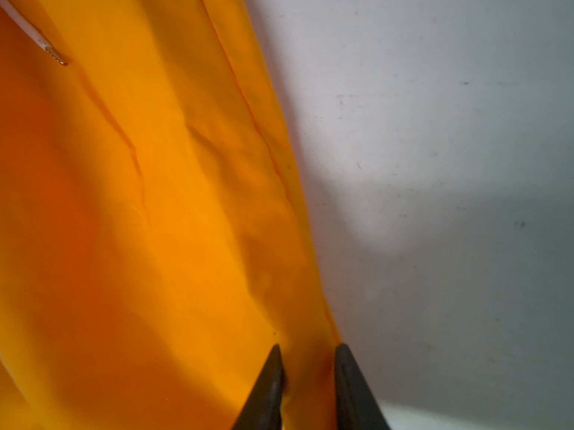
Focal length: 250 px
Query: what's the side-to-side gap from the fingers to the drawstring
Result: left 148 millimeters
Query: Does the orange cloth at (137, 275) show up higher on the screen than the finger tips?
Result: yes
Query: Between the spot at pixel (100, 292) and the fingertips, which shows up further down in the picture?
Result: the fingertips
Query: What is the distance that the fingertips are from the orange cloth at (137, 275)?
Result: 87 millimeters
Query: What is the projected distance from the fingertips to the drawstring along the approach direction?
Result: 96 millimeters
